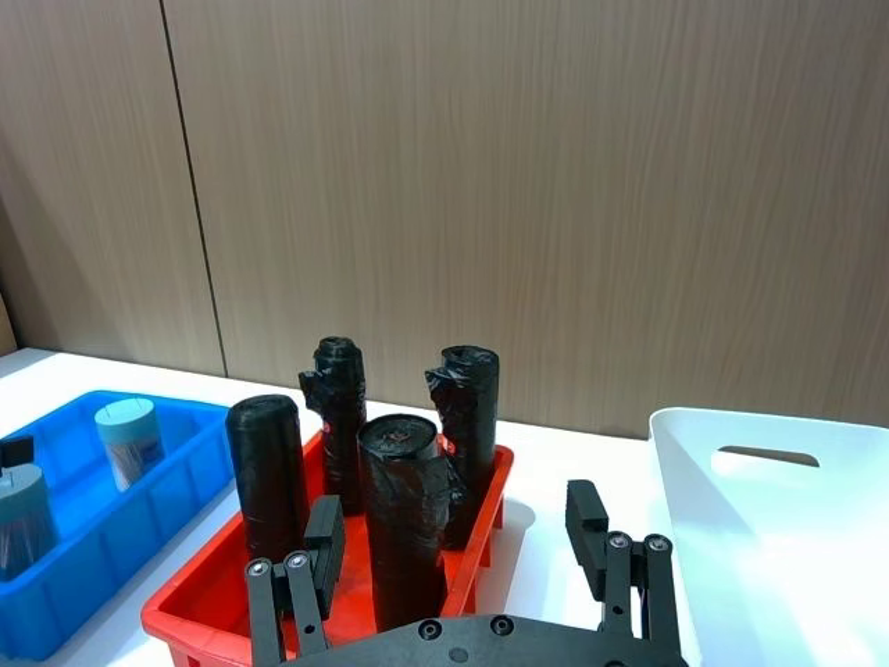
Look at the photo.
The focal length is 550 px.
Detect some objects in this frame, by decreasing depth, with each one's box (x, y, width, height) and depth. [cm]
- black plastic bag roll: [299, 336, 68, 180], 44.4 cm
- white plastic bin: [650, 409, 239, 258], 44.4 cm
- black plastic bag roll: [425, 346, 74, 203], 41.0 cm
- blue plastic tray: [0, 392, 232, 268], 39.5 cm
- red plastic basket: [142, 434, 372, 233], 35.0 cm
- black plastic bag roll: [226, 395, 84, 168], 33.8 cm
- black plastic bag roll: [358, 414, 91, 218], 29.6 cm

